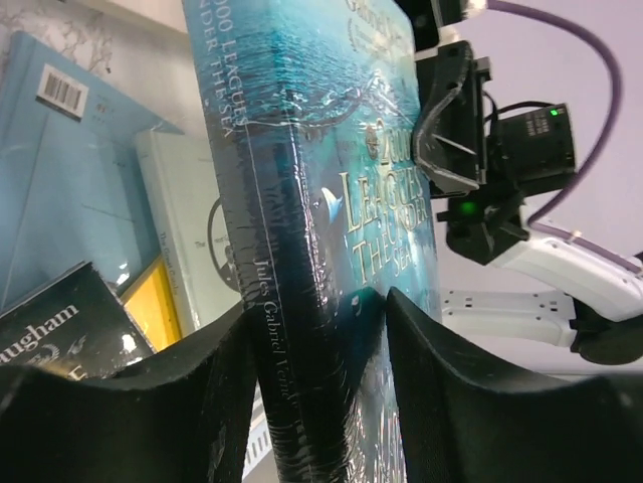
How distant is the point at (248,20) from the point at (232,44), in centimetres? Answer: 0.7 cm
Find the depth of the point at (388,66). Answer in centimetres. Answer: 18.6 cm
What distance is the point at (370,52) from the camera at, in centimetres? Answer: 16.4 cm
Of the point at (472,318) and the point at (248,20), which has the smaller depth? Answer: the point at (248,20)
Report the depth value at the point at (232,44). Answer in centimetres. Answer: 10.1 cm
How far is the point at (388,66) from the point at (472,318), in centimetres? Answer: 42.0 cm
